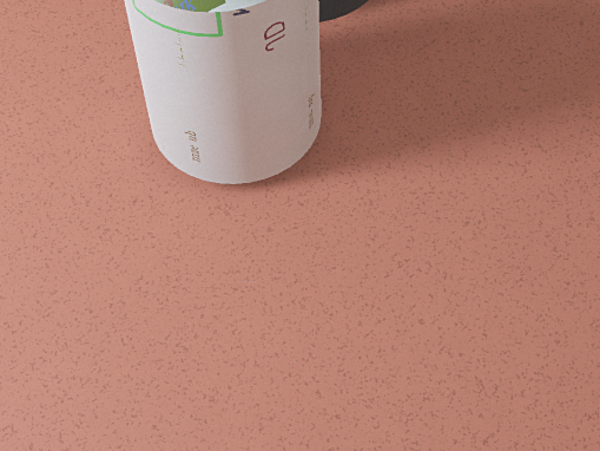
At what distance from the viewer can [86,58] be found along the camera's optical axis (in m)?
0.549

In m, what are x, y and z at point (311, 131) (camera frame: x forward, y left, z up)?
(0.503, -0.005, 0.039)

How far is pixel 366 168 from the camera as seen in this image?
509mm

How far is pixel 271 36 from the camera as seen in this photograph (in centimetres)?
43.6

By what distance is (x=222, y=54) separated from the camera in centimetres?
43.5

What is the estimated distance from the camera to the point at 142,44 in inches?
17.82

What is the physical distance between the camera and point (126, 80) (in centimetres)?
54.1

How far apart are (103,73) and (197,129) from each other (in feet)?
0.299

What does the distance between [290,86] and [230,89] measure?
1.04 inches

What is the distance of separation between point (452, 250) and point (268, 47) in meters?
0.114

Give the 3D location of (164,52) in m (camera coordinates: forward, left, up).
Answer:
(0.443, 0.050, 0.063)

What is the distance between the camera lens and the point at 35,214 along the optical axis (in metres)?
0.501

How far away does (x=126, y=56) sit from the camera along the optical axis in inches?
21.64

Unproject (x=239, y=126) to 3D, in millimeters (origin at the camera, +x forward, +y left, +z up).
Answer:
(469, 23, 38)

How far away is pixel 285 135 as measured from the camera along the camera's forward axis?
0.485m
